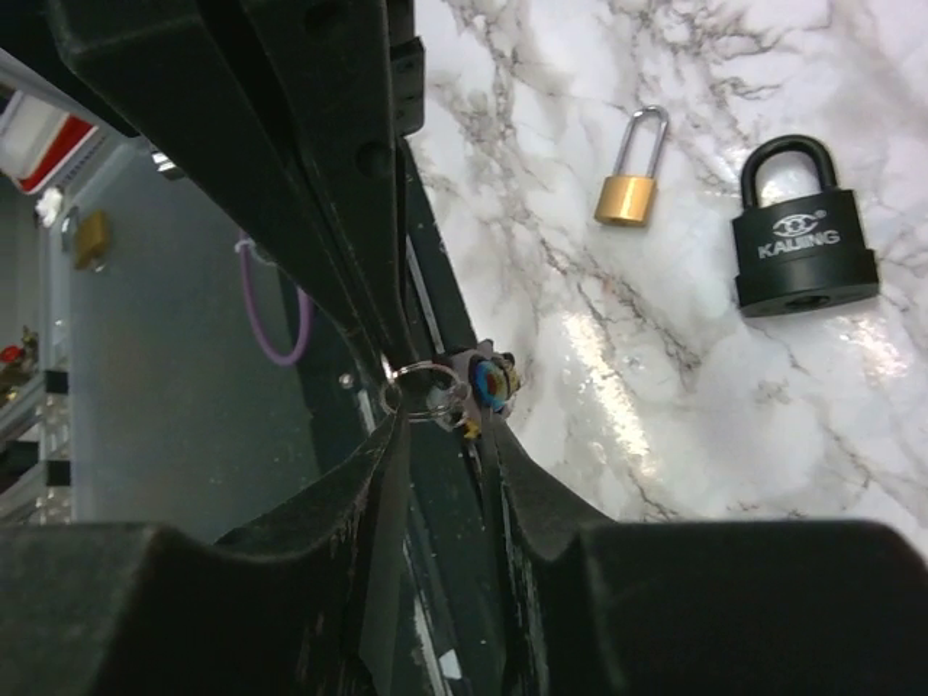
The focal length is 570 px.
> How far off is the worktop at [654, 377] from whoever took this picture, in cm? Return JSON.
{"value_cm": 30.8}
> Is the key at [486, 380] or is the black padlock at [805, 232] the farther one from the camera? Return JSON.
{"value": "black padlock"}
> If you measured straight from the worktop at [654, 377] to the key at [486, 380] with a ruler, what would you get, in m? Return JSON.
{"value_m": 0.163}
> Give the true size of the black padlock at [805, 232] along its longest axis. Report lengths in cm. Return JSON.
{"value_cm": 8.8}
